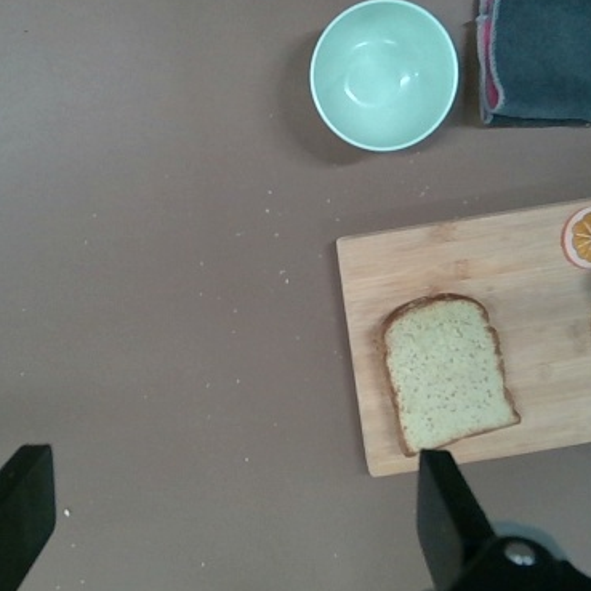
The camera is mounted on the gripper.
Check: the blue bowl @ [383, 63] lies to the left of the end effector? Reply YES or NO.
NO
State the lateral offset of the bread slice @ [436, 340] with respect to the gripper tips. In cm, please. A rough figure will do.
right 15 cm
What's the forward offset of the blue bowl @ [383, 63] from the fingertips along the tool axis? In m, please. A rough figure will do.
about 0.39 m
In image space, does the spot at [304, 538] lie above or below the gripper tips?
below
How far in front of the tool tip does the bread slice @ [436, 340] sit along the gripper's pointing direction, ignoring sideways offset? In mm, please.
about 387 mm
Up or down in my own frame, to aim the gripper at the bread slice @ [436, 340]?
down
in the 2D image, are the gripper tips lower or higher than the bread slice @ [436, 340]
lower
